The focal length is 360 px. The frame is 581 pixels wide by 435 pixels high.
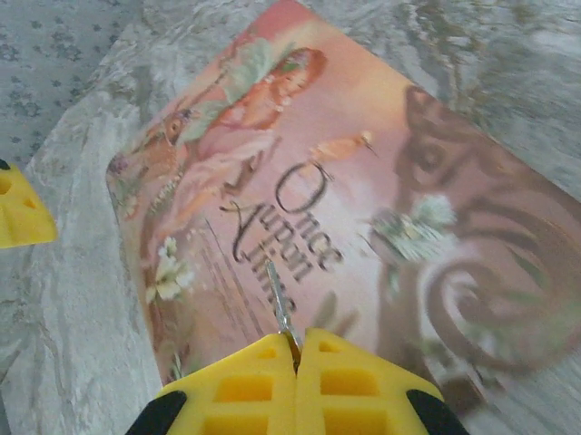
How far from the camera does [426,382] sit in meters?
0.066

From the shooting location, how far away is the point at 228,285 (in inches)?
6.62

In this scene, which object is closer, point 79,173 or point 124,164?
point 124,164

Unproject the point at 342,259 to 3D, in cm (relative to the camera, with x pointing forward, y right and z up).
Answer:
(14.4, 2.1, -1.7)

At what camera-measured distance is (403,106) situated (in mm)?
156

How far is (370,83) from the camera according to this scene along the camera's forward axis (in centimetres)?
17.0

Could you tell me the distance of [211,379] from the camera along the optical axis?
0.226ft

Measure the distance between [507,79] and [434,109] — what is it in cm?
12.0

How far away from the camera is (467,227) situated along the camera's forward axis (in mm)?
125

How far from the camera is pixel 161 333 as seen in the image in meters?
0.178

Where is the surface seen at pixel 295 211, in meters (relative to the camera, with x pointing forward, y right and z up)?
(0.164, 0.002, 0.003)

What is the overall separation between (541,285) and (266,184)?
12.0cm

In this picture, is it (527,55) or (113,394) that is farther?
(113,394)

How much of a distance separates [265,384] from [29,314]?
17.47 inches

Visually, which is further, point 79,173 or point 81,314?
point 79,173

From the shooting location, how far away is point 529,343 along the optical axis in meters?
0.105

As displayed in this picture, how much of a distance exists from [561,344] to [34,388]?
1.410ft
